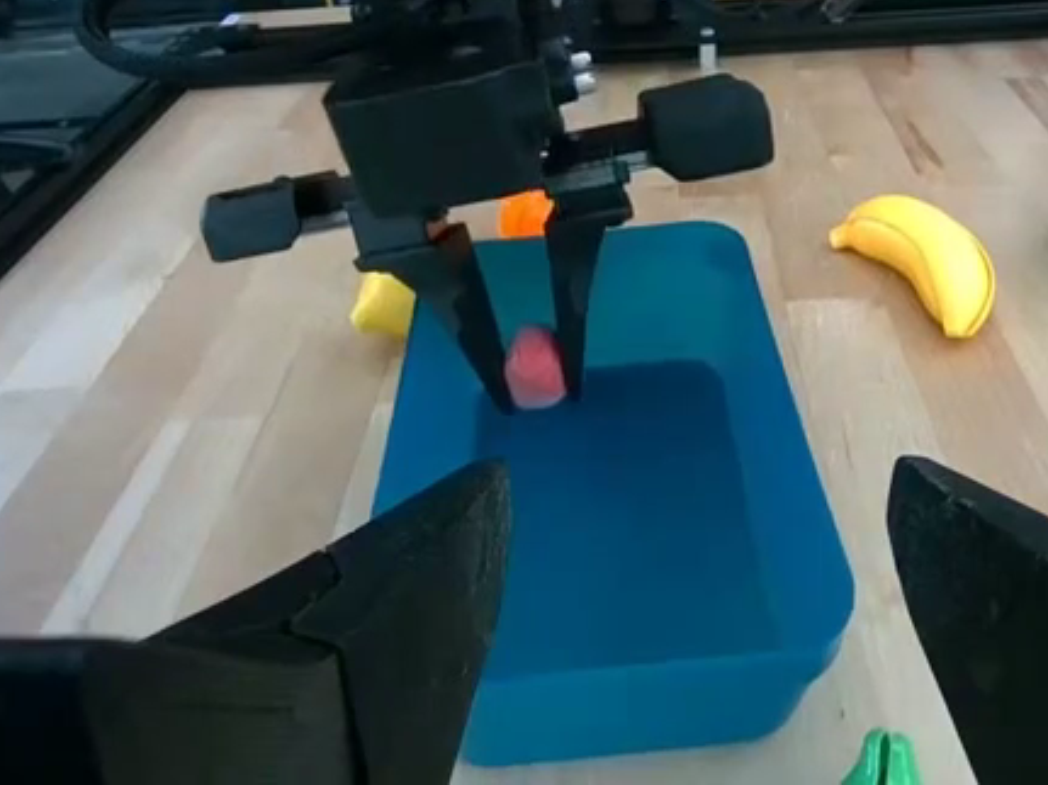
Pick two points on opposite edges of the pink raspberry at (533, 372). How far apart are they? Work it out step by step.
Physical span ≈ 3.1 cm
Edges: (525, 326), (540, 408)
Span in the image = √((540 − 525)² + (408 − 326)²) = 83 px
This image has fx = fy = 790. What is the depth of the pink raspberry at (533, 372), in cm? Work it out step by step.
Distance from the camera = focal length × physical span ÷ span in the image = 790 × 3.1 ÷ 83 = 29.5 cm
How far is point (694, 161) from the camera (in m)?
0.244
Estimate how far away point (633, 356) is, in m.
0.352
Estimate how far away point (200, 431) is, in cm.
34.1
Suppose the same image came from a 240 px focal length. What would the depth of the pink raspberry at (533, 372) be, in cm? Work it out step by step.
Distance from the camera = focal length × physical span ÷ span in the image = 240 × 3.1 ÷ 83 = 9.0 cm
